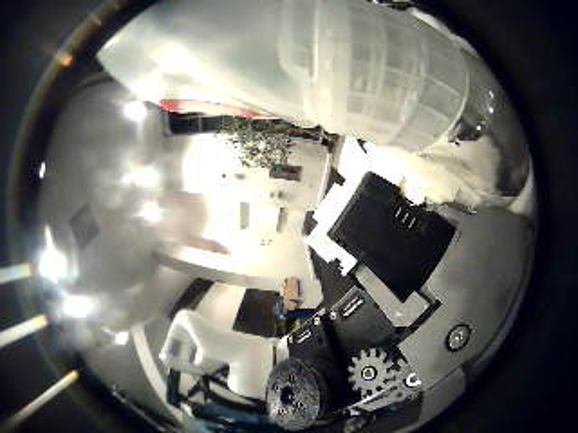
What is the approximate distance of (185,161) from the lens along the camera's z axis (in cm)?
249.2

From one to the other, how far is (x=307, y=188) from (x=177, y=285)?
4.194 m

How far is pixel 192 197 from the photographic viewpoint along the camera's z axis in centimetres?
292.0

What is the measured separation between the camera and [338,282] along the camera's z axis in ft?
5.447

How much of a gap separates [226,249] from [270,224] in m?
1.414

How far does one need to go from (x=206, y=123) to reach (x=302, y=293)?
3796mm

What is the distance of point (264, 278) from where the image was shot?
246.2cm

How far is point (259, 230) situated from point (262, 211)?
47.6 centimetres

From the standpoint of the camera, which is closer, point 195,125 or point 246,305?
point 195,125

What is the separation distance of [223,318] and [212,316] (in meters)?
0.291

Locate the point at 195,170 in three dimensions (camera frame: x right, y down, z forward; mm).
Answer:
(-1987, -921, 2587)

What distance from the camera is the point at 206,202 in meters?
2.985

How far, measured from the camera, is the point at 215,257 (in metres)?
2.545

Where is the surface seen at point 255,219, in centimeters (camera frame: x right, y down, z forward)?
(-76.4, 15.6, 326.4)

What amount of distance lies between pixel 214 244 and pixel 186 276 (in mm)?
1401

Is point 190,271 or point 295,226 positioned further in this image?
point 295,226

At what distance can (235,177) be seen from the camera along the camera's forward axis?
8.899 feet

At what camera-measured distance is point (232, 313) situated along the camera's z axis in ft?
9.705

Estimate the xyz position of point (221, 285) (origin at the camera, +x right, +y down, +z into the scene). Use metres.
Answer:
(-2.045, 2.271, 3.704)

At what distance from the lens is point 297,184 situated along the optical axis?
2.844m

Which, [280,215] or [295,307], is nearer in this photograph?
[295,307]
